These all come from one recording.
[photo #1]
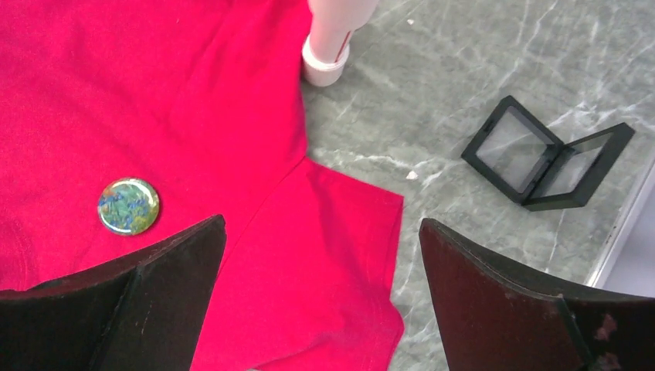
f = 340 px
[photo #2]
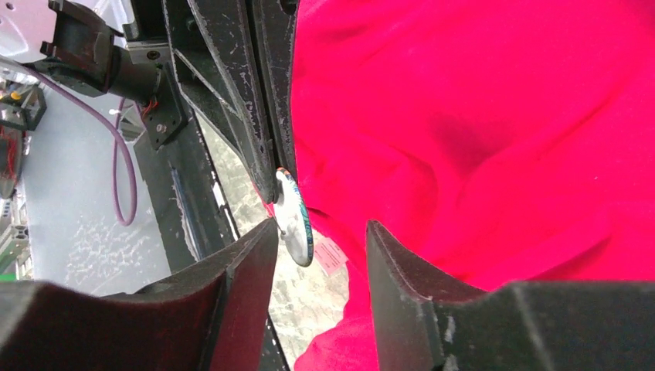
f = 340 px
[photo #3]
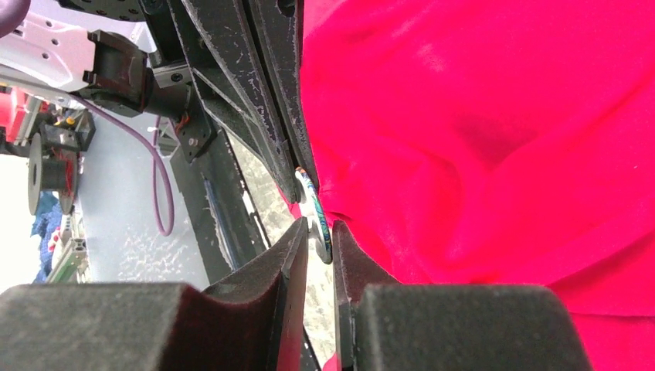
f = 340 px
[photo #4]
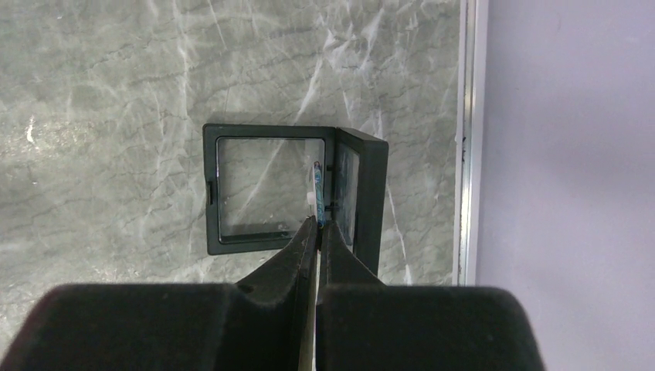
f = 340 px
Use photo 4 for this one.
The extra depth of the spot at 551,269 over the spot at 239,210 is 4.8 centimeters.
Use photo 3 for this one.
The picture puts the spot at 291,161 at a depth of 14.6 centimeters.
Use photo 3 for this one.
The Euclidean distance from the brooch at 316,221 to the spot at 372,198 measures 16.6 centimeters.
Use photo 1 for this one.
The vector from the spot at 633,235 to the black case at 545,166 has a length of 13.5 centimeters.
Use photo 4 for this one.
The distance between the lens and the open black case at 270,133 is 17.5 centimeters.
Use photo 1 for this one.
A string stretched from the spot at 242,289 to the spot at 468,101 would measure 25.1 centimeters.
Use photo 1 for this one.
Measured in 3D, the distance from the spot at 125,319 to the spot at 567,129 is 36.5 centimeters.
